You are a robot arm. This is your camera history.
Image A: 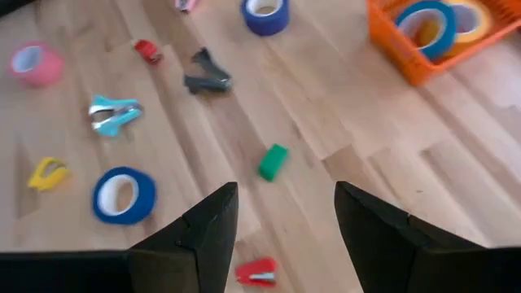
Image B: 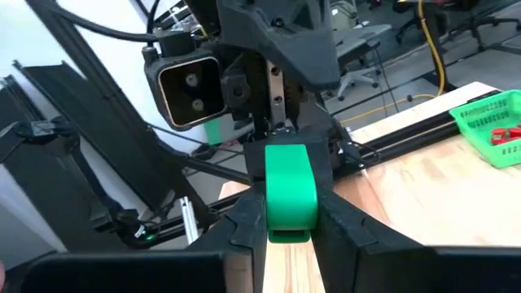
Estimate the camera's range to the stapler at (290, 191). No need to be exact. Approximately 88mm.
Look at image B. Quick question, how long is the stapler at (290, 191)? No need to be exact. Approximately 38mm.
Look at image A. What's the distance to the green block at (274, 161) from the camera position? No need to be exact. Roughly 274mm from the viewpoint.
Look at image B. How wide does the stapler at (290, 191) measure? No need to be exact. It's about 18mm across.
